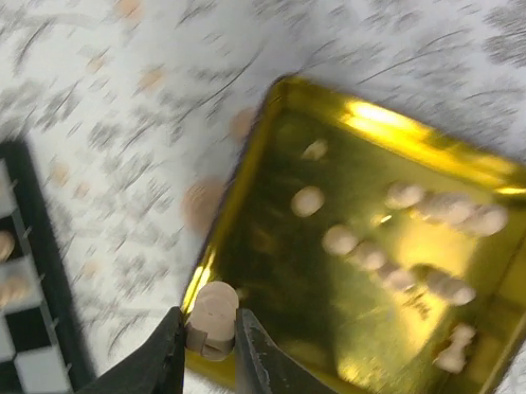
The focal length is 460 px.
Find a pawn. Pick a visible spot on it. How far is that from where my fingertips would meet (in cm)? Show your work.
Where the fingertips would meet: pixel (211, 315), depth ≈ 14.9 cm
Pawn: pixel (451, 359), depth ≈ 27.4 cm
Forward = object depth - fingertip depth = 27.4 - 14.9 = 12.5 cm
Right of the fingertips ≈ 14.4 cm
Down from the fingertips ≈ 4.2 cm
Straight-line distance = sqrt(forward^2 + right^2 + down^2) = sqrt(12.5^2 + 14.4^2 + 4.2^2) = 19.5 cm
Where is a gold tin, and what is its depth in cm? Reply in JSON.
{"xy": [363, 333], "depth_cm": 29.3}
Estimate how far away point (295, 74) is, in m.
0.278
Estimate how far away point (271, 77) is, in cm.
28.0
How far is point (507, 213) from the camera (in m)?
0.269
